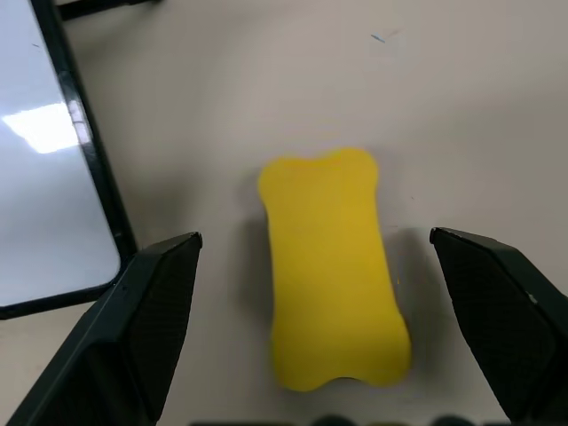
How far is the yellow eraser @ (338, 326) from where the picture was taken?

9.1cm

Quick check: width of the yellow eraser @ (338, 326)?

3.1cm

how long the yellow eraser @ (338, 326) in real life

6.1cm

